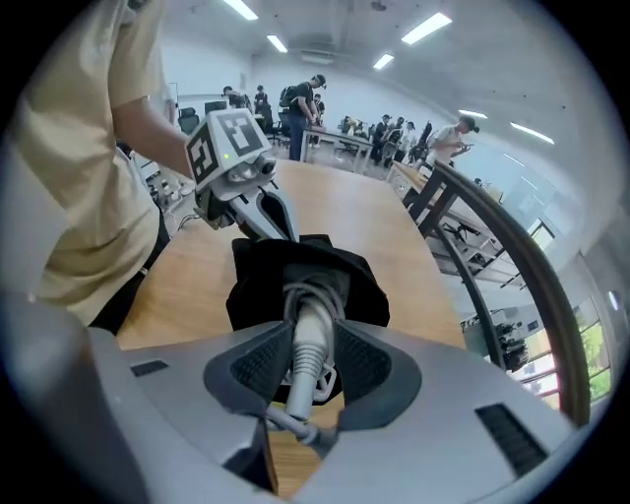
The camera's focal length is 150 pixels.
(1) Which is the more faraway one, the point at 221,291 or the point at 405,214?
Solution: point at 405,214
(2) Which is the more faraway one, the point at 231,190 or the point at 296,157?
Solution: point at 296,157
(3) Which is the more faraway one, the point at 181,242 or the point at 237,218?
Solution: point at 181,242
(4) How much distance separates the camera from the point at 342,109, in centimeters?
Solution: 383.9
